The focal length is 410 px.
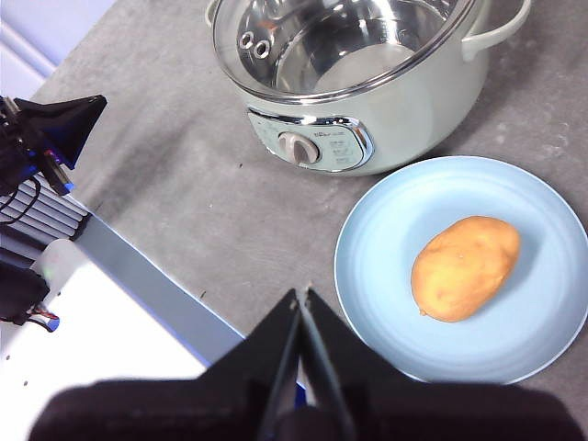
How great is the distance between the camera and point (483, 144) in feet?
1.318

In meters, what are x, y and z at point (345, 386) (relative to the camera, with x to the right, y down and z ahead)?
(0.008, 0.030, 0.074)

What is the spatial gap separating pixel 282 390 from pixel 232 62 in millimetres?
346

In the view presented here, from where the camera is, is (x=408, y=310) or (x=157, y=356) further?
(x=157, y=356)

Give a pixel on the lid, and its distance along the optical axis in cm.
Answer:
(277, 41), 45.2 cm

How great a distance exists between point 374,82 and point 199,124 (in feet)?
1.004

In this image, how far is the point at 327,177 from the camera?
448mm

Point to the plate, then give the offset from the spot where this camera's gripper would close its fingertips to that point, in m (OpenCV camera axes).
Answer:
(386,239), offset (0.081, -0.007, 0.258)

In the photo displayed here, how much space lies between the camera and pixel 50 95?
70.3cm

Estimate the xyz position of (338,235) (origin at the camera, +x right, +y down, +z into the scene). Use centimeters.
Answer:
(3.7, 1.7, 41.6)

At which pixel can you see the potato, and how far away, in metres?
[466, 266], 0.303 metres

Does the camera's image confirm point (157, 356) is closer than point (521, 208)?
No

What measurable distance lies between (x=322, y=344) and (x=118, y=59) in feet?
2.346

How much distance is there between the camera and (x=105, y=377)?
0.442 metres

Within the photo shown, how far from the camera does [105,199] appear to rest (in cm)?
55.2

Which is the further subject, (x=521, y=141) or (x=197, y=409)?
(x=521, y=141)

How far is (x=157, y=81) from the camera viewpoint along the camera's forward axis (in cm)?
61.6

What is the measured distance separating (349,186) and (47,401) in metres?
0.405

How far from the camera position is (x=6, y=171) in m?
0.387

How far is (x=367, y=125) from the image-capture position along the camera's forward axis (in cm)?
33.8

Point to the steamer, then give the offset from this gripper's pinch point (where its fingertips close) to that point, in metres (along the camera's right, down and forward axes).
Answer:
(432, 110), offset (0.109, -0.117, 0.213)
